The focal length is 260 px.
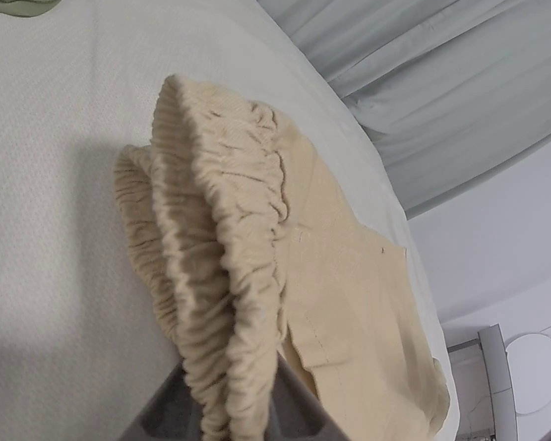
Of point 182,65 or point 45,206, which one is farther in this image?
point 182,65

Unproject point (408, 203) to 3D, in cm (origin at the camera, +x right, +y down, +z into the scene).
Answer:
(104.7, -12.6, 194.6)

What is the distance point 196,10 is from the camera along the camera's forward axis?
23.3 cm

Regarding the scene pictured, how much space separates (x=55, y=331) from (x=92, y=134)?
0.079 metres

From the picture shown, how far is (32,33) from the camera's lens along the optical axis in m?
0.071

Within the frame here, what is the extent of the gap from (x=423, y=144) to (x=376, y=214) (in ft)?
4.323

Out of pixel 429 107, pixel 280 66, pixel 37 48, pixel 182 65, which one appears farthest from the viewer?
pixel 429 107

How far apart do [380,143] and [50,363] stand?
5.450ft

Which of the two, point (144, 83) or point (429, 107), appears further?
point (429, 107)

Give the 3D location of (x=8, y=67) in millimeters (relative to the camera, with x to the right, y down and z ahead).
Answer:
(-108, -64, 59)

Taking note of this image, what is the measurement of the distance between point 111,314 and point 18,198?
0.050 m

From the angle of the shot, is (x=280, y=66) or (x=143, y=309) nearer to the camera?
(x=143, y=309)

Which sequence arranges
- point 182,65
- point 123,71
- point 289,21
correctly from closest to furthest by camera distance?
point 123,71 → point 182,65 → point 289,21

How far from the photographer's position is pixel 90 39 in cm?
10.1

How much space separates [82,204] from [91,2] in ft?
0.507

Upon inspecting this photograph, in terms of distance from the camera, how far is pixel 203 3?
0.268m

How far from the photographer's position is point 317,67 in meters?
1.121

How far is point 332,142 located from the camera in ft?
1.465

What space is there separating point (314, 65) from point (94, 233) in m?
1.300

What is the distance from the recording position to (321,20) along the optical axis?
0.916 m

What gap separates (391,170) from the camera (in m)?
1.655

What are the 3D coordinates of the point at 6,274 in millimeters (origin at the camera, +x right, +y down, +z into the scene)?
(-75, 17, 48)

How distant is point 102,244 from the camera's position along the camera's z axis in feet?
0.254
